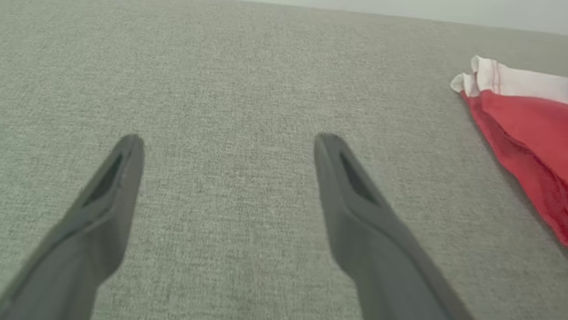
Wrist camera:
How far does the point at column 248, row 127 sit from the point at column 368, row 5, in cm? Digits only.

44.7

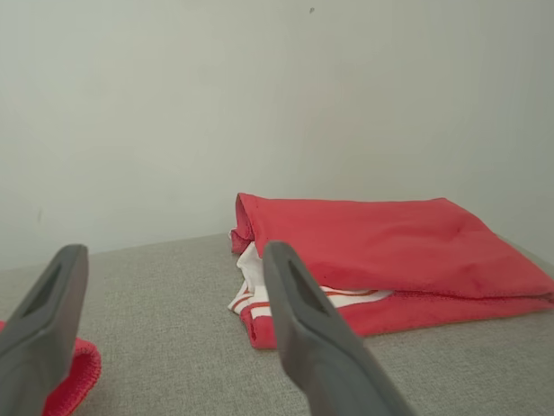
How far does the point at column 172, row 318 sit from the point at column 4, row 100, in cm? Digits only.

38.4

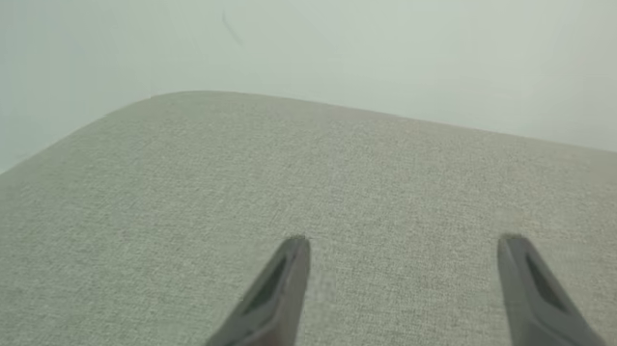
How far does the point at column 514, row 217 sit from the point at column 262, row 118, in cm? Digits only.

24.7

